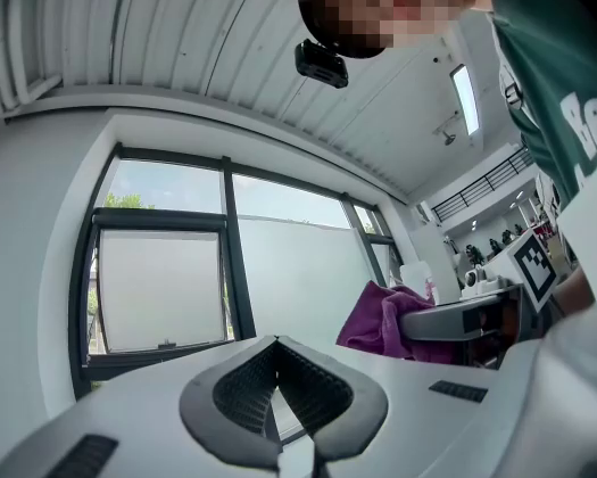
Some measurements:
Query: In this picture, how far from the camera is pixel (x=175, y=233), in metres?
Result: ~0.924 m.
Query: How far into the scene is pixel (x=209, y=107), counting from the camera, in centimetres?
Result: ~103.3 cm.
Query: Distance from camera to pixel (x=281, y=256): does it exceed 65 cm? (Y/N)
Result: Y.
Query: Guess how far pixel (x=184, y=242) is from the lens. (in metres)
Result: ~0.980 m.
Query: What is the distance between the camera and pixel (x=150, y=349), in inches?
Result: ~23.9 in.
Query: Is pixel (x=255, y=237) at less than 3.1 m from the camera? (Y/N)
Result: Y.
